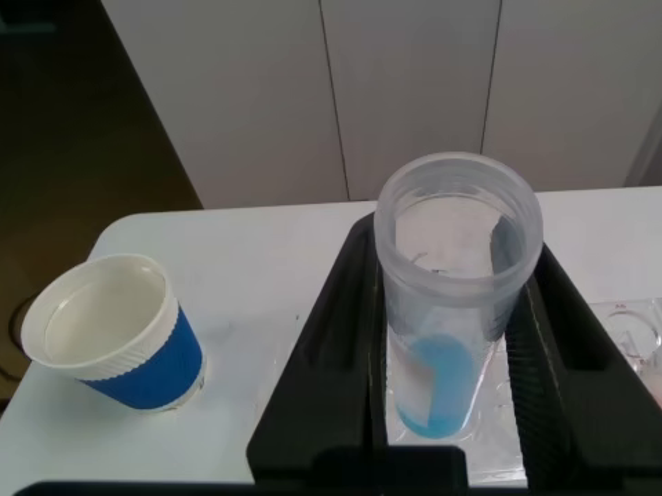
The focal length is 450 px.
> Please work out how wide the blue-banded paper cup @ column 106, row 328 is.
Maybe 0.104 metres.
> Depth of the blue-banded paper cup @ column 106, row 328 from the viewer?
The blue-banded paper cup @ column 106, row 328 sits about 0.252 metres away.
